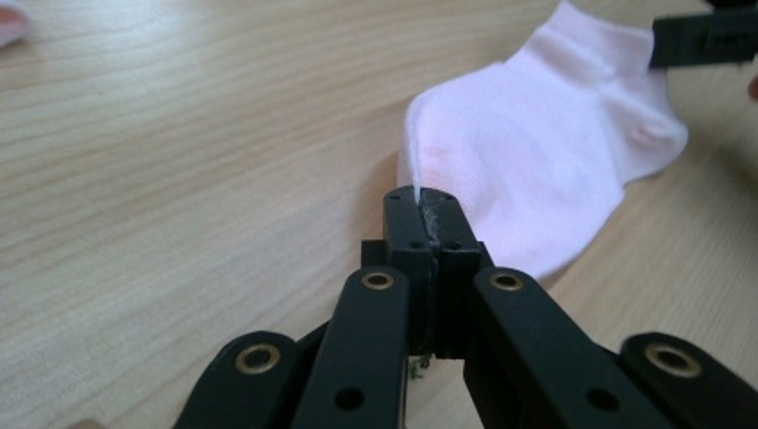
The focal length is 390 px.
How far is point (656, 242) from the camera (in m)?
0.178
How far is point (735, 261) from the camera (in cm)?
19.0
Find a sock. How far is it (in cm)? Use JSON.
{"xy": [535, 133], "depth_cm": 16.6}
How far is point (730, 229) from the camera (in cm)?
20.3
